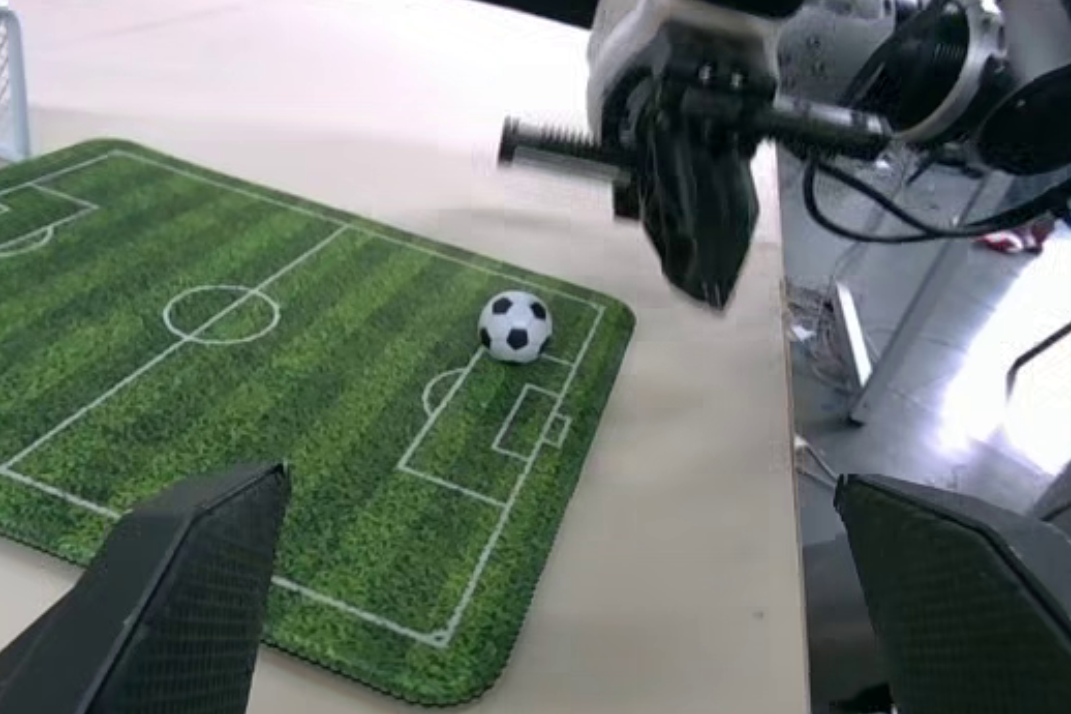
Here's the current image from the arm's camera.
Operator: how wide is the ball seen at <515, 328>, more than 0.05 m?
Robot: no
